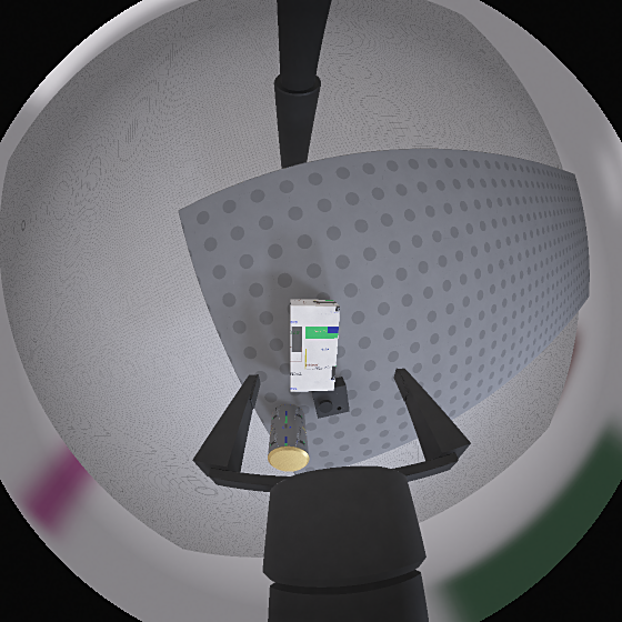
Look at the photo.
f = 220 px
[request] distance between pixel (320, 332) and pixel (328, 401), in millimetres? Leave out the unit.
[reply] 138
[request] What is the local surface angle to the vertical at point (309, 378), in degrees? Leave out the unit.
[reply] 90
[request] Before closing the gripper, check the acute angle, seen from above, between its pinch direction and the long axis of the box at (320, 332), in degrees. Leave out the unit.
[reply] 86
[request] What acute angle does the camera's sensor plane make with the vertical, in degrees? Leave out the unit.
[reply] 77
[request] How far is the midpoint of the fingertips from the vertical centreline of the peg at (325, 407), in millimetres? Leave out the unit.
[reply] 163
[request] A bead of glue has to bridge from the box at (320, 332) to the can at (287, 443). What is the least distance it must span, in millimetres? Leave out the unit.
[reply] 63
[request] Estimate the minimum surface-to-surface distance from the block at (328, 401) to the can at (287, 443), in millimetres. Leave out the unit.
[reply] 25
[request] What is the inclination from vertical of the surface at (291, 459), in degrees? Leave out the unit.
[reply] 90
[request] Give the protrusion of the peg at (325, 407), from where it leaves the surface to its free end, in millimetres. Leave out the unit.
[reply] 8
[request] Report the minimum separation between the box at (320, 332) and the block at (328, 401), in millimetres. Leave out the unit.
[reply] 11
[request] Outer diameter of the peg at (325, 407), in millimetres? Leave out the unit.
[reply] 25
